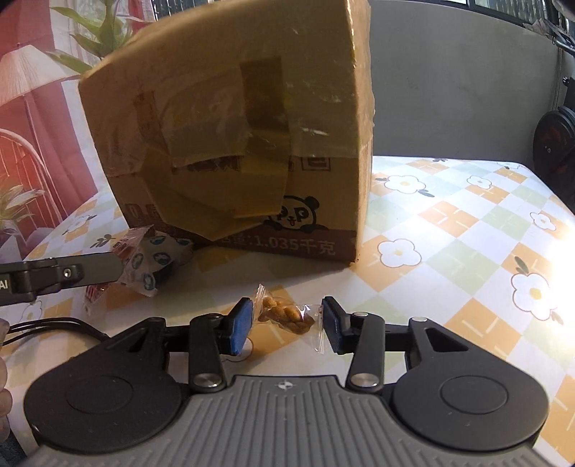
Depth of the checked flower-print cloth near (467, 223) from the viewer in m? Approx. 0.243 m
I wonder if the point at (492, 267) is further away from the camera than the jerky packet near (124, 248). No
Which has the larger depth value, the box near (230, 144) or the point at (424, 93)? The point at (424, 93)
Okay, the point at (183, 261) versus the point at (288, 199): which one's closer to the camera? The point at (288, 199)
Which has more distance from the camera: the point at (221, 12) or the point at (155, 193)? The point at (155, 193)
